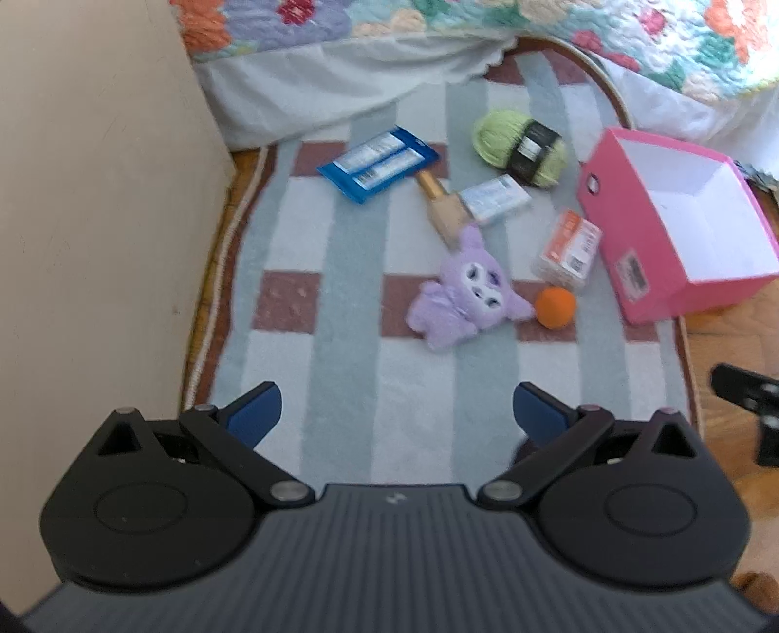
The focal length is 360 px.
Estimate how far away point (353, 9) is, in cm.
35.6
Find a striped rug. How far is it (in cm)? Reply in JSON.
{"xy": [323, 275], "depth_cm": 37.4}
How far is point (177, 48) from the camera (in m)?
0.248
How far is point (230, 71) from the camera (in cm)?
35.9
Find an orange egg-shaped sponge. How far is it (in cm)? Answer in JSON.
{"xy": [555, 304], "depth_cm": 32.4}
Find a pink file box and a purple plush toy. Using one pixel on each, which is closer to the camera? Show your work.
Pink file box: pixel (688, 240), depth: about 39.9 cm
Purple plush toy: pixel (474, 297), depth: about 31.9 cm
Depths: 31.9 < 39.9
Answer: purple plush toy
